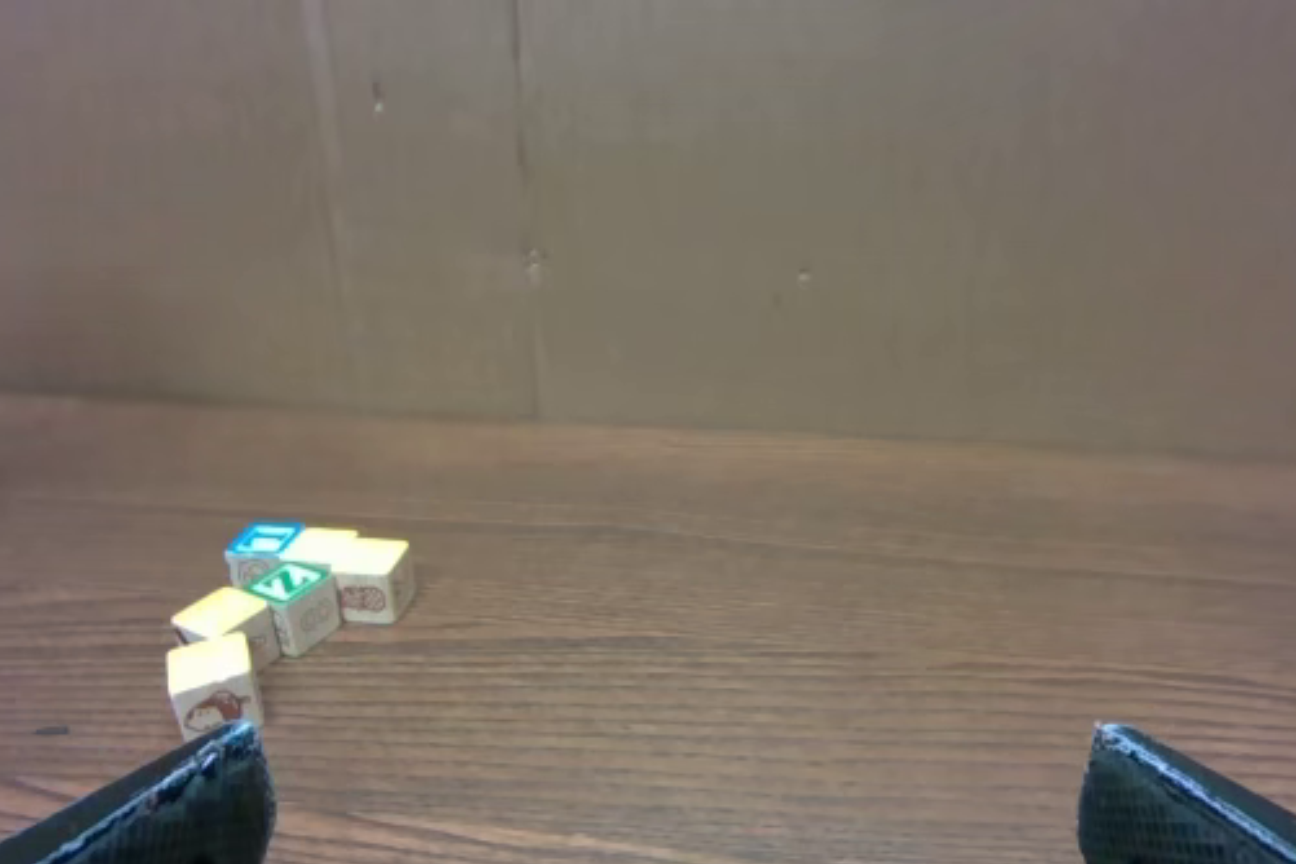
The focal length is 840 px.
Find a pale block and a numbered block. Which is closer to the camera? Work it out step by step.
Pale block: at (231, 611), depth ≈ 37.3 cm
Numbered block: at (208, 668), depth ≈ 33.7 cm
Depths: 33.7 < 37.3
Closer to the camera: numbered block
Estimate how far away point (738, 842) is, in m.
0.30
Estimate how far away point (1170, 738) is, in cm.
34.5
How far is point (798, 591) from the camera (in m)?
0.44
